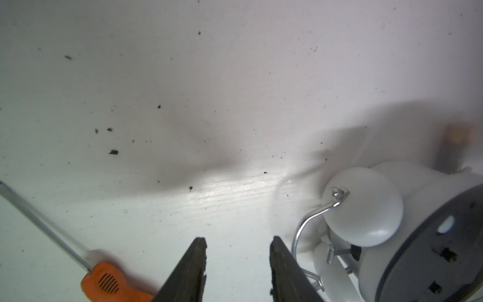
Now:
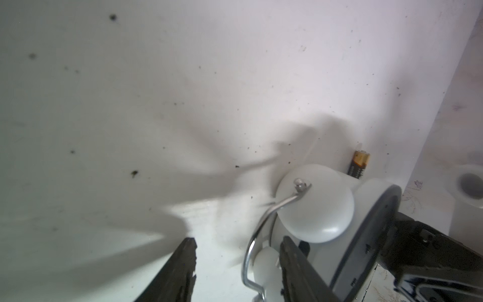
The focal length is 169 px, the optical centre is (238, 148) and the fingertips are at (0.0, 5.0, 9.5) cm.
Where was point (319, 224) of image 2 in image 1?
[364, 229]
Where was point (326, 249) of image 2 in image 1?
[375, 251]
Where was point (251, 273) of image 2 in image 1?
[311, 262]
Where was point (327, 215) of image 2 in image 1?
[371, 220]
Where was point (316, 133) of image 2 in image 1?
[369, 129]
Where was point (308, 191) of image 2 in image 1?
[347, 198]
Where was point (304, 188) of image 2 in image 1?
[342, 195]
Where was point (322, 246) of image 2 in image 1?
[370, 249]
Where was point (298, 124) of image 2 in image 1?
[338, 128]
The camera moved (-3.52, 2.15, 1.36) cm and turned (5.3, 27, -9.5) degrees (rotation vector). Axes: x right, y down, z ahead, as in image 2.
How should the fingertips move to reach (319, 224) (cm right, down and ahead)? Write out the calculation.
In image 1: (364, 229)
Lens distortion: small
With the camera's turn undone = (364, 229) rotated by (-5.3, -27, 9.5) degrees = (257, 244)
Disparity in x = 257 - 319 = -62 px
Pixels from centre = 257 - 238 = 19 px
Depth = (focal length * move right - pixels from centre * move ahead) / disparity = (169 * (-3.52) - 19 * 1.36) / (-62) = (-594.88 - 25.84) / (-62) = -620.72 / (-62) = 10.0 cm
Right of the camera ~ 4.8 cm
Down from the camera ~ 4.2 cm
Offset = (right, down, depth) - fingertips = (4.8, 4.2, 10.0) - (0.0, 5.0, 9.5) = (4.8, -0.8, 0.5) cm
Between the fingers? maybe
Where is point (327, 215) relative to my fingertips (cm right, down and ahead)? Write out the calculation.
In image 1: (371, 220)
Lens distortion: small
With the camera's turn undone = (371, 220) rotated by (-5.3, -27, 9.5) degrees = (263, 235)
Disparity in x = 263 - 327 = -64 px
Pixels from centre = 263 - 238 = 25 px
Depth = (focal length * move right - pixels from centre * move ahead) / disparity = (169 * (-3.52) - 25 * 1.36) / (-64) = (-594.88 - 34) / (-64) = -628.88 / (-64) = 9.8 cm
Right of the camera ~ 5.2 cm
Down from the camera ~ 3.6 cm
Offset = (right, down, depth) - fingertips = (5.2, 3.6, 9.8) - (0.0, 5.0, 9.5) = (5.2, -1.4, 0.3) cm
Between the fingers? no
